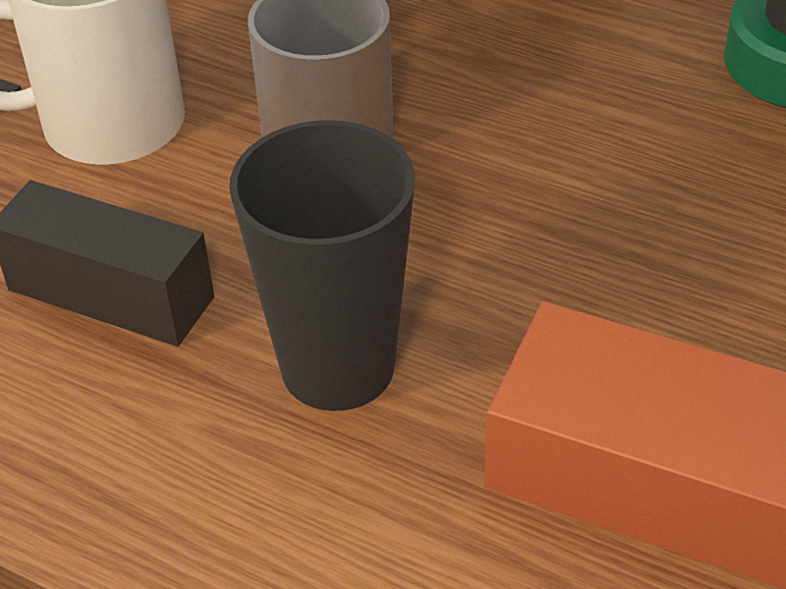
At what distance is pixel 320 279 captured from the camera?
54.5 centimetres

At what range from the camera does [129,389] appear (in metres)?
0.631

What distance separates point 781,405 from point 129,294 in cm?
28.9

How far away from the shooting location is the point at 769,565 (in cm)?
54.4

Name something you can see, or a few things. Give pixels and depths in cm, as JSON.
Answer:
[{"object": "block", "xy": [105, 262], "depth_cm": 62.6}]

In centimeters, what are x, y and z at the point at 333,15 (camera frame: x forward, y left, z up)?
(73.1, 3.1, 14.6)

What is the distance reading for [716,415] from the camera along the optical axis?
1.791ft

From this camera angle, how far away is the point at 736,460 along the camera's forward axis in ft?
1.741

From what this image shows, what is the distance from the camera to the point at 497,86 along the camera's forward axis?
0.774 meters

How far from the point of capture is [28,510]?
0.586 meters

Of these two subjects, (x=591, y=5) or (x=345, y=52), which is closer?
(x=345, y=52)

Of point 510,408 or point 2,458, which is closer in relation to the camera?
point 510,408

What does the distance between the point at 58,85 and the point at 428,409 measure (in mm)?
256

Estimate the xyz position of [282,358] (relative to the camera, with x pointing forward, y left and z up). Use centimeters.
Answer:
(60.6, 4.8, -2.8)

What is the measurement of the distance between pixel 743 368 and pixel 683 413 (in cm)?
3.5

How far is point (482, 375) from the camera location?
2.070 feet

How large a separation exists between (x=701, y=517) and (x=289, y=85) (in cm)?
29.2

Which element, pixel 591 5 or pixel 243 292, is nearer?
pixel 243 292
